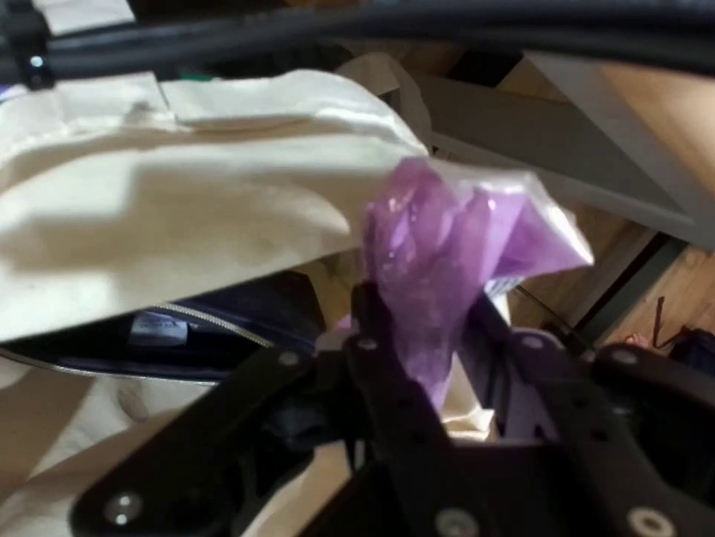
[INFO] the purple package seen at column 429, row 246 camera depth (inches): 6
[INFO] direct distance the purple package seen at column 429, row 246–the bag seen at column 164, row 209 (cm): 7
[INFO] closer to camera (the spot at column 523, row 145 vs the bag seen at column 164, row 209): bag seen at column 164, row 209
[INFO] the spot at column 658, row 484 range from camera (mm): 78
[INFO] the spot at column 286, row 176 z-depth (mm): 160
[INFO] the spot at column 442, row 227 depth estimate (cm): 14
